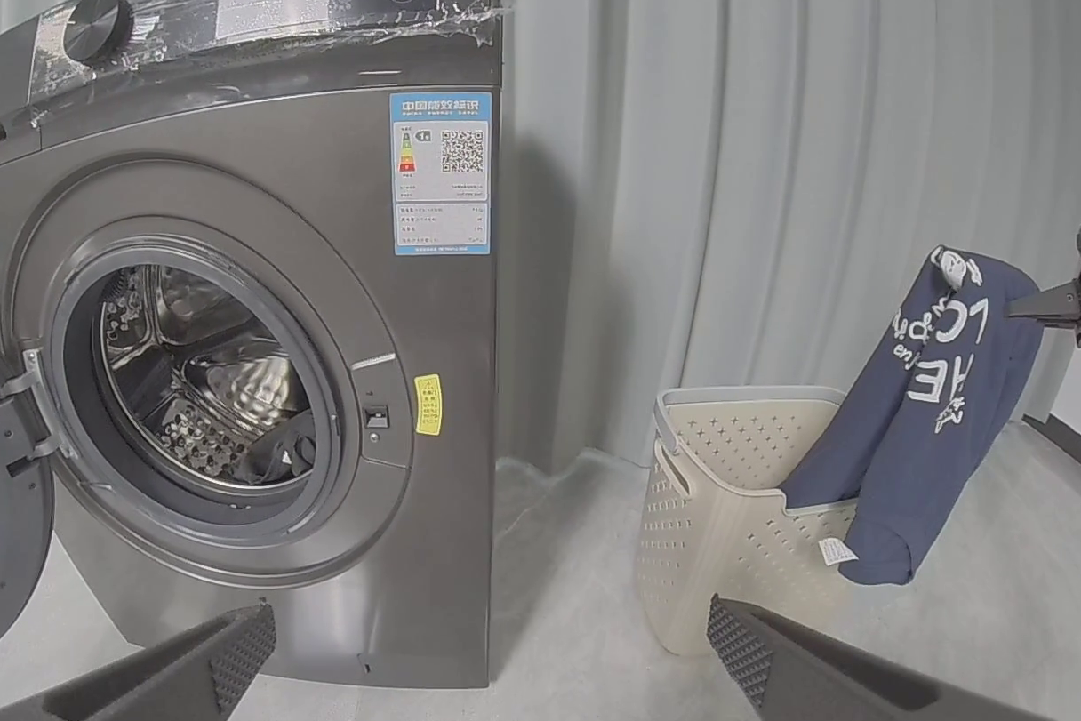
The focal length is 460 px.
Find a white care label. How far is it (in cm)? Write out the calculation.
Position in the image: (438, 134)
Opposite edges: (391, 173), (491, 173)
Span in pixels = 491 − 391 = 100 px
Actual span ≈ 6.7 cm
Depth = focal length × actual span / span in pixels = 460 × 6.7 / 100 = 30.8 cm
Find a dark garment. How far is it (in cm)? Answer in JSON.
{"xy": [900, 409], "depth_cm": 36.5}
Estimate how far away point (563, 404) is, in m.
0.963
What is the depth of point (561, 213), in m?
0.801
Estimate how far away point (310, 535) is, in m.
0.446
